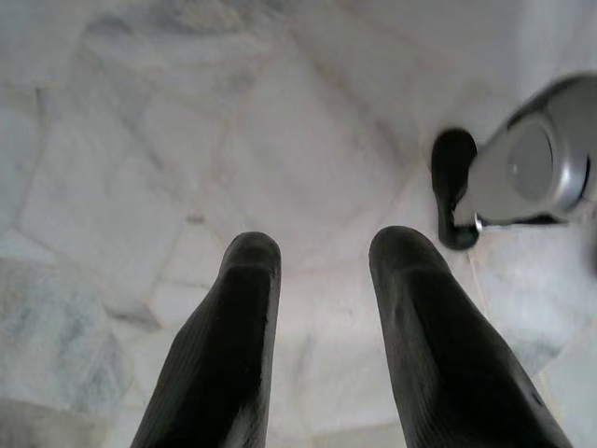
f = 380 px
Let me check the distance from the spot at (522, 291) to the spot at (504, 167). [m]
About 0.39 meters

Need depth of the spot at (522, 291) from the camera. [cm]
About 61 centimeters

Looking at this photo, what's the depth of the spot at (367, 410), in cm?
About 68 centimeters

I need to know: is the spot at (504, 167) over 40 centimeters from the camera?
No

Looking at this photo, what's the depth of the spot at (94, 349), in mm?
About 743 millimeters

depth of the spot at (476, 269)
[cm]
About 62 centimeters

